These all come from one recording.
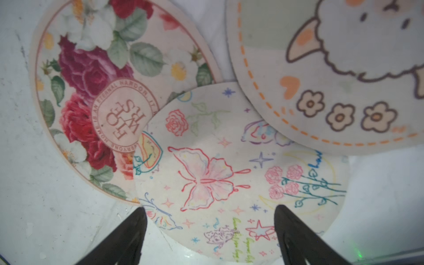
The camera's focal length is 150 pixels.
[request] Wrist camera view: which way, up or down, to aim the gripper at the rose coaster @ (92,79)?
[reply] up
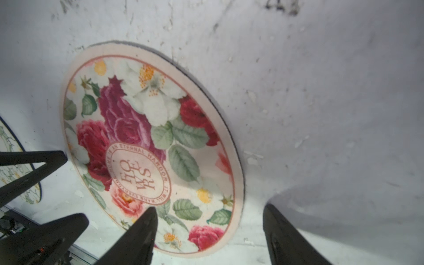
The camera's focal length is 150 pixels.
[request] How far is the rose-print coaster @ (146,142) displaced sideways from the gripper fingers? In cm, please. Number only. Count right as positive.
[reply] -4.9
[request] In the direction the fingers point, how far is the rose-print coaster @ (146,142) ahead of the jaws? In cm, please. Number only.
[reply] 3.5
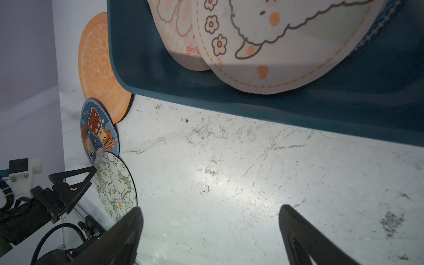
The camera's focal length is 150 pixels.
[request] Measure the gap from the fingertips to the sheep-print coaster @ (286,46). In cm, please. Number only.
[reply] 16.3
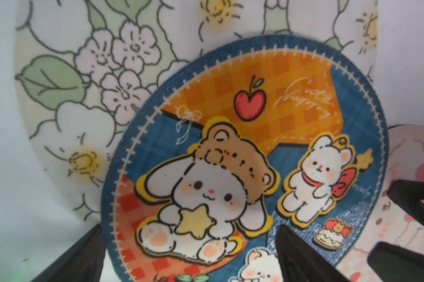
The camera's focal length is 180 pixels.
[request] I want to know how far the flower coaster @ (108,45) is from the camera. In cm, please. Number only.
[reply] 7.0
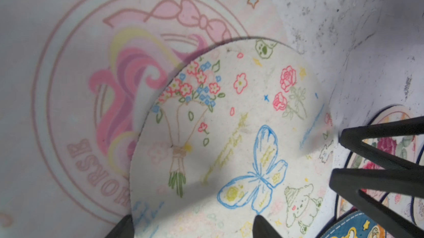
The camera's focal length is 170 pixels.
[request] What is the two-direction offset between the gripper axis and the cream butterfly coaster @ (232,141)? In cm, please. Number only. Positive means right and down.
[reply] 2.4, -2.9
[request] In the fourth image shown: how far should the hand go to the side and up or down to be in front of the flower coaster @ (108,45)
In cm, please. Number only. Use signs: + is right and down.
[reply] -3.4, -8.5
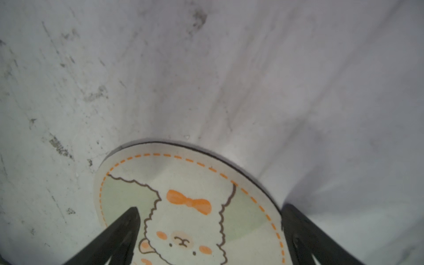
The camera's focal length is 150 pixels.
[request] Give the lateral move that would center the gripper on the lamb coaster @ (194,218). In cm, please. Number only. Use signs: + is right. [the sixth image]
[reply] -1.2
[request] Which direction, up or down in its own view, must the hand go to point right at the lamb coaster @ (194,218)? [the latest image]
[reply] down
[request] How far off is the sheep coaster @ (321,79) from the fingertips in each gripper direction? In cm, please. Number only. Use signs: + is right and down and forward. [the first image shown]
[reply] 7.3, -7.2, 4.0
